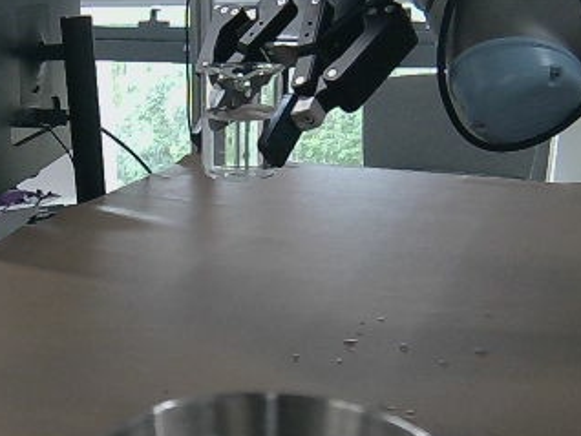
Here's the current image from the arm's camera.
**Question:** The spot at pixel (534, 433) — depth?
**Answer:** About 556 mm from the camera.

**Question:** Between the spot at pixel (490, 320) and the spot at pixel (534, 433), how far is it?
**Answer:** Approximately 193 mm.

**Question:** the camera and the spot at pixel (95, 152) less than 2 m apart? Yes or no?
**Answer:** Yes.

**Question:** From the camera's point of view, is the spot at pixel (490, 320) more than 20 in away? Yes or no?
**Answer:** Yes.

